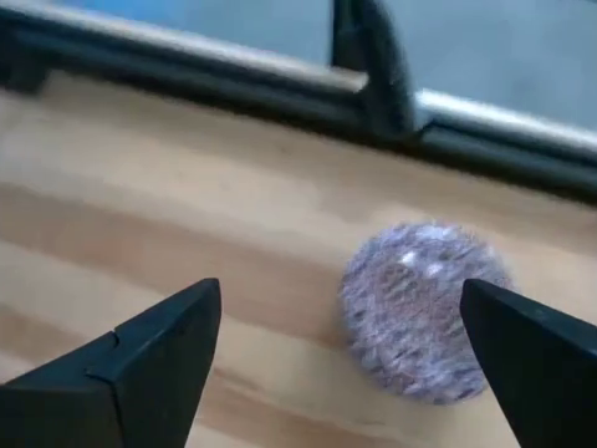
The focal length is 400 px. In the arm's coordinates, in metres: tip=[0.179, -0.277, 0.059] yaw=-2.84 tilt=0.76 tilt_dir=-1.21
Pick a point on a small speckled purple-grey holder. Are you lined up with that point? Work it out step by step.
Small speckled purple-grey holder: pixel (424, 310)
Spot straight below the gripper: (348, 316)
Offset right in the picture: about 0.027 m
Offset up in the picture: about 0.001 m
Picture right, in the arm's axes = (cos(yaw), sin(yaw)) = (cos(-2.84), sin(-2.84)) = (-0.955, -0.297)
Picture up, in the arm's axes = (-sin(yaw), cos(yaw)) = (0.297, -0.955)
Move = offset right * picture right + offset up * picture up = 0.027 * (-0.955, -0.297) + 0.001 * (0.297, -0.955) = (-0.025, -0.009) m
Goal = tip + move = (0.179, -0.277) + (-0.025, -0.009) = (0.154, -0.286) m
Distance to move = sqrt((-0.025)^2 + (-0.009)^2) = 0.027 m
Lined up (within 0.02 m)? 0.027 >= 0.02, so no
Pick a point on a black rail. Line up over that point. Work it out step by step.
Black rail: pixel (277, 81)
Spot straight below the gripper: (348, 316)
Offset right in the picture: about -0.031 m
Offset up in the picture: about 0.120 m
Picture right, in the arm's axes = (cos(yaw), sin(yaw)) = (cos(-2.84), sin(-2.84)) = (-0.955, -0.297)
Picture up, in the arm's axes = (-sin(yaw), cos(yaw)) = (0.297, -0.955)
Move = offset right * picture right + offset up * picture up = -0.031 * (-0.955, -0.297) + 0.120 * (0.297, -0.955) = (0.065, -0.105) m
Goal = tip + move = (0.179, -0.277) + (0.065, -0.105) = (0.244, -0.382) m
Distance to move = sqrt(0.065^2 + (-0.105)^2) = 0.123 m
Lined up before moving (within 0.02 m)? 0.123 >= 0.02, so no
